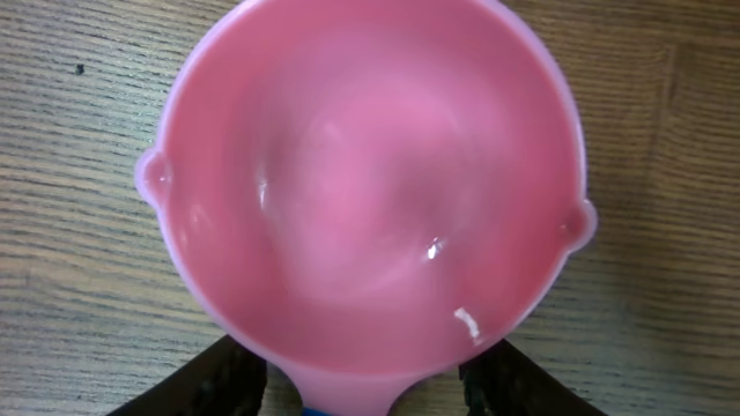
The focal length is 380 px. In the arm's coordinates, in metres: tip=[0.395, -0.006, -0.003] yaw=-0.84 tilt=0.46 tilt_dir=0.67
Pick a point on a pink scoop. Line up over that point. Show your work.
Pink scoop: at (361, 172)
Where the gripper would land: (367, 341)
Offset right in the picture ≈ -0.002 m
Offset up in the picture ≈ 0.042 m
Picture right, in the arm's axes = (cos(yaw), sin(yaw)) = (cos(-0.84), sin(-0.84)) = (0.667, -0.745)
Picture up, in the arm's axes = (-sin(yaw), cos(yaw)) = (0.745, 0.667)
Move = offset right × picture right + offset up × picture up = -0.002 × (0.667, -0.745) + 0.042 × (0.745, 0.667) = (0.030, 0.030) m
New position = tip + move = (0.395, -0.006) + (0.030, 0.030) = (0.425, 0.024) m
Distance to move = √(0.030² + 0.030²) = 0.042 m
Lined up to begin with (within 0.02 m)? 0.042 ≥ 0.02, so no
